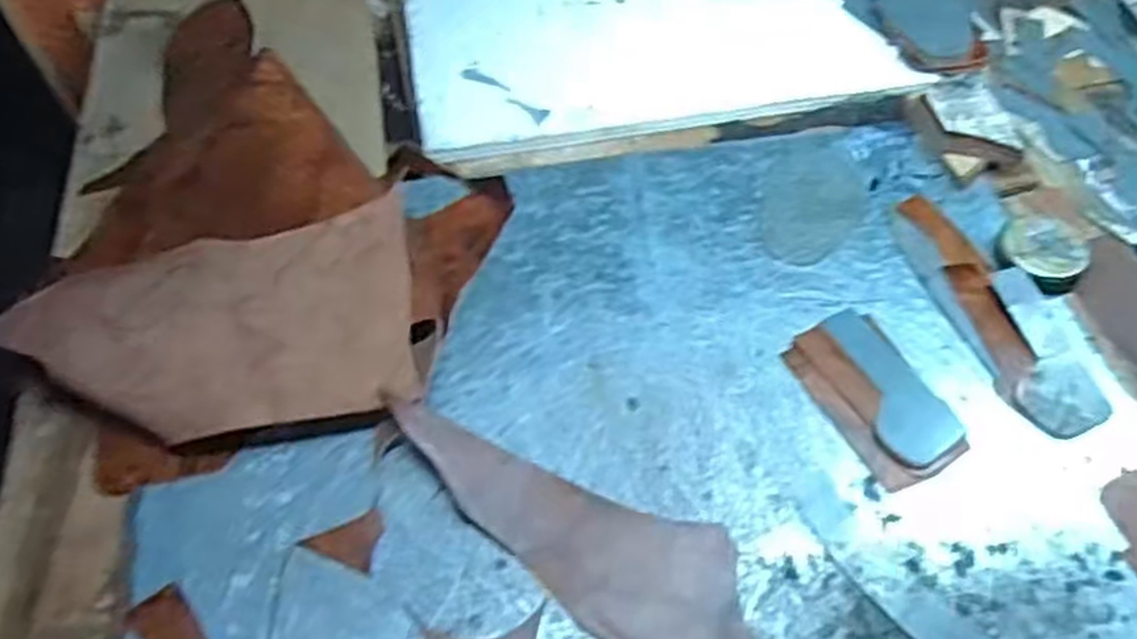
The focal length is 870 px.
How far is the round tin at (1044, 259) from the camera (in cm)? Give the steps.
Opposite edges: (1008, 220), (1078, 281)
True size: about 8.3 cm
Apparent size = sqrt((1078 - 1008)^2 + (281 - 220)^2) = 93 px
Distance from the camera = focal length * true size / apparent size = 870 * 8.3 / 93 = 77.6 cm
